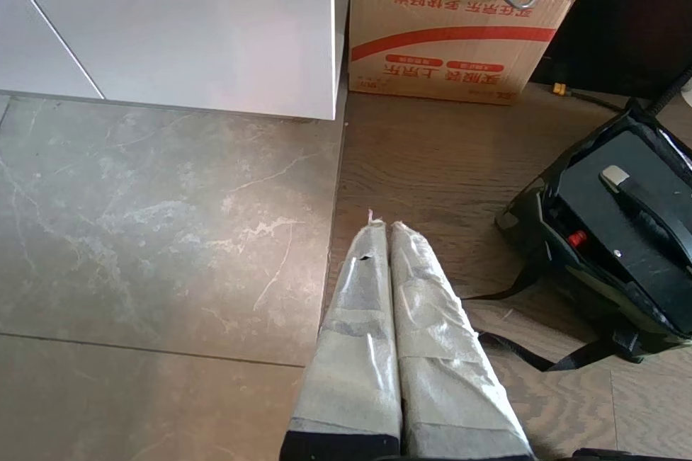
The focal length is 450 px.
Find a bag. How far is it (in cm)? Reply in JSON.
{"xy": [526, 212], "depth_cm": 63.7}
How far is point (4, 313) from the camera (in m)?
0.676
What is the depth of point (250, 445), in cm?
62.2
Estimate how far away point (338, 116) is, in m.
0.809
